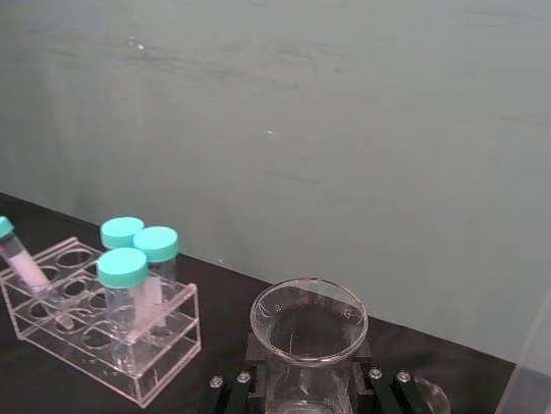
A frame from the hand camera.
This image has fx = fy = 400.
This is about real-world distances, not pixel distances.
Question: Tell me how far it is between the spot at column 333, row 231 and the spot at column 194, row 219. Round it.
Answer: My estimate is 15in.

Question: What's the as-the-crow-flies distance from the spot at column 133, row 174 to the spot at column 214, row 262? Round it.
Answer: 12in

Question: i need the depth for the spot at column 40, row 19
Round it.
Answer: Maybe 38in.

